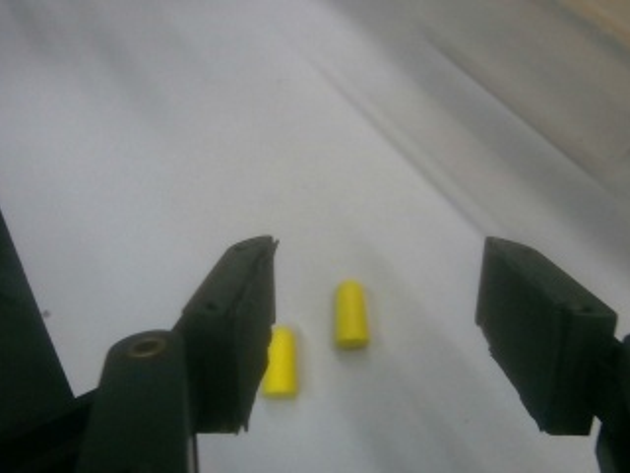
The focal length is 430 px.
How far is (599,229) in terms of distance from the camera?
0.174m

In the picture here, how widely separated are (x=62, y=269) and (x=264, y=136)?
10.6 centimetres

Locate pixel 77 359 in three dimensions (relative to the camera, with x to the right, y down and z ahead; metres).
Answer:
(-0.091, 0.047, 0.168)

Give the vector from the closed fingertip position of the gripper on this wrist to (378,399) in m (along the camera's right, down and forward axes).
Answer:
(0.008, 0.052, 0.042)

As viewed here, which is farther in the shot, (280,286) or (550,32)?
(550,32)

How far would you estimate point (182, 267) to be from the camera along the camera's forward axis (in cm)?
18.2

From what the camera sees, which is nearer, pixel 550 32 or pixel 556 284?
pixel 556 284

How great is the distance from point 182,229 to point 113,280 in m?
0.035

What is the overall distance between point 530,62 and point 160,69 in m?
0.195

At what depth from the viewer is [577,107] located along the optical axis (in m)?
0.201

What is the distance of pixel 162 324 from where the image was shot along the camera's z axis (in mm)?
172

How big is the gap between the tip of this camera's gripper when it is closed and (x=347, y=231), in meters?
0.072

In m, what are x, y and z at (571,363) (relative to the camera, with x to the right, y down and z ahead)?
(0.042, 0.021, 0.068)

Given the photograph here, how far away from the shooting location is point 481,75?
21.5 cm

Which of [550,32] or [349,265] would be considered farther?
[550,32]

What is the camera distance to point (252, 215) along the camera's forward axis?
190 millimetres

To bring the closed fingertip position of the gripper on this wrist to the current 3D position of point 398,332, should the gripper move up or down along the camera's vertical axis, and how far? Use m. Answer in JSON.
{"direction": "down", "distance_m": 0.030}

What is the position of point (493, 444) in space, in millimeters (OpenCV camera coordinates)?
(62, 72, 144)

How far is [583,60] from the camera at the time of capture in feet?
0.697

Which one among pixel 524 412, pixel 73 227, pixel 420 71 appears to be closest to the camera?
pixel 524 412

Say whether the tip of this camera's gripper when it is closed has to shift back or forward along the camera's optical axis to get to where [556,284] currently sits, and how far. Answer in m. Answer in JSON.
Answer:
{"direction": "back", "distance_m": 0.037}

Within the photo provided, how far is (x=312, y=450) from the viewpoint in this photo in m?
0.148

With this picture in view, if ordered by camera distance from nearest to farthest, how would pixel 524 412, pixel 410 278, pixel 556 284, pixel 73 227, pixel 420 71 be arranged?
1. pixel 556 284
2. pixel 524 412
3. pixel 410 278
4. pixel 73 227
5. pixel 420 71

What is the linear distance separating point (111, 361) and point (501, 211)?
164mm

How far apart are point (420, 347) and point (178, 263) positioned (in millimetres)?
105

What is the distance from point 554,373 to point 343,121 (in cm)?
16.3

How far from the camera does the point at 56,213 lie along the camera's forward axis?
0.198 meters
